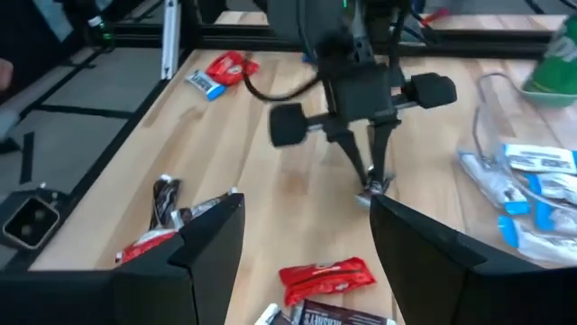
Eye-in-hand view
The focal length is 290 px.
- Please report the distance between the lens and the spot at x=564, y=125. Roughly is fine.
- 0.39 m
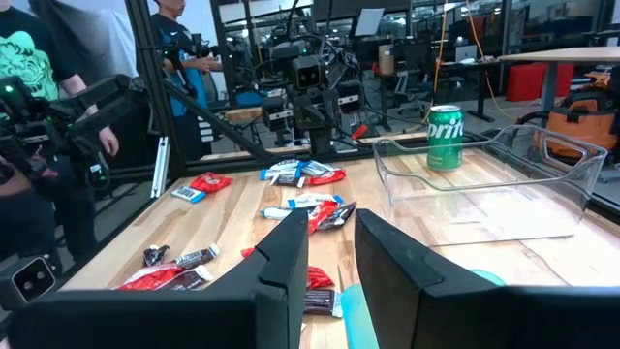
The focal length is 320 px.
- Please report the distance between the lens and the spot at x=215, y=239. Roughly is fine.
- 0.48 m
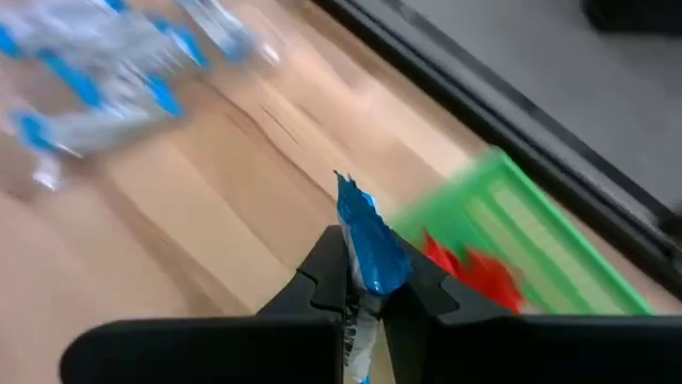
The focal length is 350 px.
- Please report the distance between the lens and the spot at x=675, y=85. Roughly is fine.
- 1.58 m
